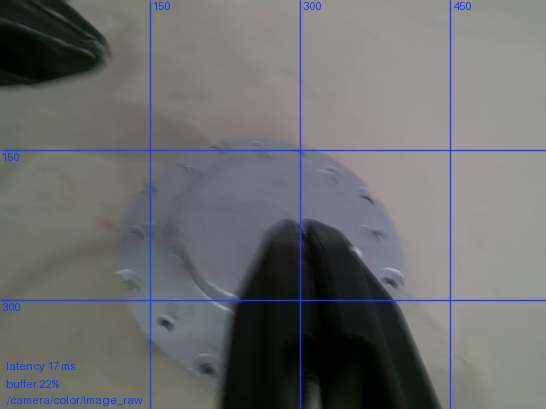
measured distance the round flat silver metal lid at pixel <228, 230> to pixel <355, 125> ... 12.2 cm
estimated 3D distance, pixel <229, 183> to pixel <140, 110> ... 9.7 cm
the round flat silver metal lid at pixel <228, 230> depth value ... 11.1 cm
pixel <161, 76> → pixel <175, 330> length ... 15.9 cm
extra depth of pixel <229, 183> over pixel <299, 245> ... 4.3 cm
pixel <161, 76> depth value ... 20.4 cm
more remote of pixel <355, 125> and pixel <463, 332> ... pixel <355, 125>
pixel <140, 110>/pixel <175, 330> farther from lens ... pixel <140, 110>
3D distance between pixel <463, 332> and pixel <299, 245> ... 10.3 cm
